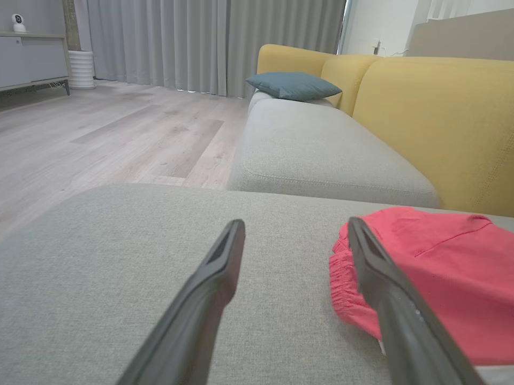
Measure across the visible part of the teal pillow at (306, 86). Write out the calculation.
Physical span ≈ 64.9 cm
Opposite edges: (247, 79), (340, 91)
Span in pixels = √((340 − 247)² + (91 − 79)²) = 94 px
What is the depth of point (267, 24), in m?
3.181
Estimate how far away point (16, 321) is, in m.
0.202
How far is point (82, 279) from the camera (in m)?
0.244
